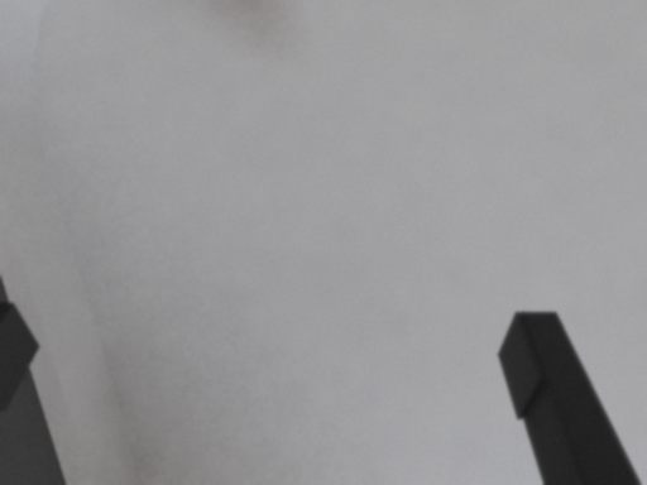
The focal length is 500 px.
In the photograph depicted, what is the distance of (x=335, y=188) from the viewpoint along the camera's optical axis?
146 mm

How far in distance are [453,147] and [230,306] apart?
0.265ft

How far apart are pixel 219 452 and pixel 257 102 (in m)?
0.106

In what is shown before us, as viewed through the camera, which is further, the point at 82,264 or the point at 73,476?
the point at 82,264

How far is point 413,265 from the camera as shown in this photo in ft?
0.489

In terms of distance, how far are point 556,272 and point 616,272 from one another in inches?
0.73

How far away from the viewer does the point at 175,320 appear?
0.486 feet

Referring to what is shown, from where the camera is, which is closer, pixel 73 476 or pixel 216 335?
pixel 73 476

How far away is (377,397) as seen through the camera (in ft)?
0.502

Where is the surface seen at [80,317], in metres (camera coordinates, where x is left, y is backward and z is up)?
(0.068, -0.140, -0.021)

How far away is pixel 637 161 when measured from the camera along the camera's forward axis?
0.486 ft

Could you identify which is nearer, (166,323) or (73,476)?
(73,476)

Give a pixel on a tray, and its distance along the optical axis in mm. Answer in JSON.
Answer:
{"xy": [320, 230], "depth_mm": 147}

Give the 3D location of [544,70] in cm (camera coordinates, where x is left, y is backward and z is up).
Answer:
(-6.4, -14.4, 5.0)

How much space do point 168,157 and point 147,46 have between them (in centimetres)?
3.1

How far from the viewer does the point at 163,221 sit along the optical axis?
0.476ft

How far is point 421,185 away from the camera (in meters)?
0.147

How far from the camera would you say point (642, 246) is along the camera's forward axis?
0.151 meters
